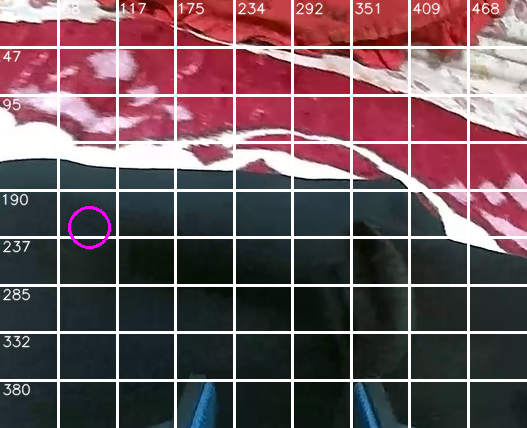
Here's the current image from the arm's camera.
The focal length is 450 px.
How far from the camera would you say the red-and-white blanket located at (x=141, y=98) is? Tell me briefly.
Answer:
Maybe 9.3 in.
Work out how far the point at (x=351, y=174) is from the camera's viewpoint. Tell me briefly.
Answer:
Maybe 9.1 in.
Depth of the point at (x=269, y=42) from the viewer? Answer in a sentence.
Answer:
The camera is 14.2 in from the point at (x=269, y=42).
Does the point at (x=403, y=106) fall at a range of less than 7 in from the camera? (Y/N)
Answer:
N
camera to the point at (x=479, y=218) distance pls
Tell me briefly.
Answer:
Estimated at 9.3 in.
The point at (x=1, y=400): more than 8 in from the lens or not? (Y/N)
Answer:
N
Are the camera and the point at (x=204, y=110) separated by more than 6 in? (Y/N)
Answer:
Y
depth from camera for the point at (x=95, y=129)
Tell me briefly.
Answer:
Close to 8.3 in.
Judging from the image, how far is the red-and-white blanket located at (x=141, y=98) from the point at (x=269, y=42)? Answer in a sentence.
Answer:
That's roughly 6.5 in.
